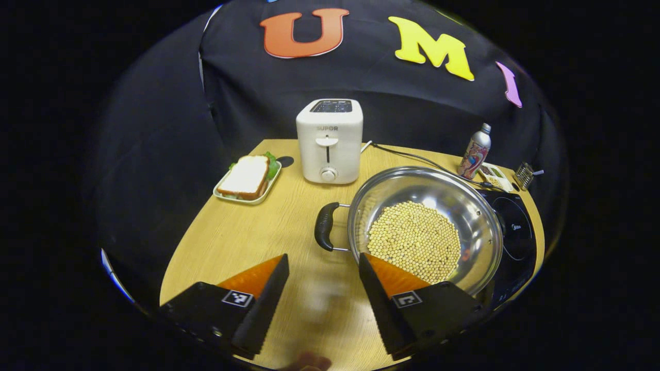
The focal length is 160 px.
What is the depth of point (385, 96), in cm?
46.4
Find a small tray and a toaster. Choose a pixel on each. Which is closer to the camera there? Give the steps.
Small tray: pixel (232, 199), depth ≈ 29.7 cm
Toaster: pixel (328, 121), depth ≈ 24.6 cm
Compare the depths: 24.6 < 29.7
Answer: toaster
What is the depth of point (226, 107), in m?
0.48
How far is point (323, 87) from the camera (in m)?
0.46
